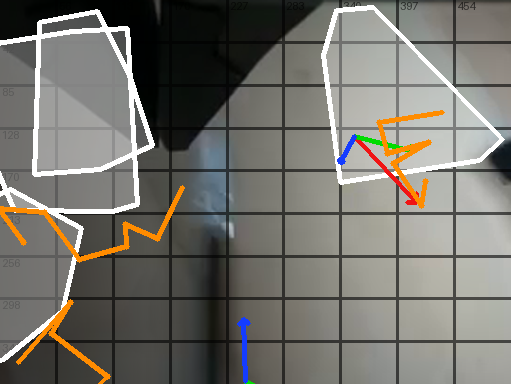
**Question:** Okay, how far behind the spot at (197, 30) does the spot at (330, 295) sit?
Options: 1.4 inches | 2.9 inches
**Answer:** 2.9 inches

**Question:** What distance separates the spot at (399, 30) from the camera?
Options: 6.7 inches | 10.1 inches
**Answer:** 6.7 inches

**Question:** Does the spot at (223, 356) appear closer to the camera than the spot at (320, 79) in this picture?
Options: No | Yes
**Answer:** Yes

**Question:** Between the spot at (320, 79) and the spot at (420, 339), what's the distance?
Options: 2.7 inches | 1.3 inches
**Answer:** 2.7 inches

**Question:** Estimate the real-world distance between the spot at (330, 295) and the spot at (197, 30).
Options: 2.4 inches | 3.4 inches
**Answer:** 3.4 inches

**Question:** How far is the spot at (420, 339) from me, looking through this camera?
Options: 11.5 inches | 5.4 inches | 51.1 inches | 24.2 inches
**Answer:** 5.4 inches

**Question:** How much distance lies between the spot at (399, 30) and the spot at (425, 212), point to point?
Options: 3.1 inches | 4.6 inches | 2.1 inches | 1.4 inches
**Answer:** 2.1 inches

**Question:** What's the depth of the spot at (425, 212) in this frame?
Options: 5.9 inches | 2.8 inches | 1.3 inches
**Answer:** 5.9 inches

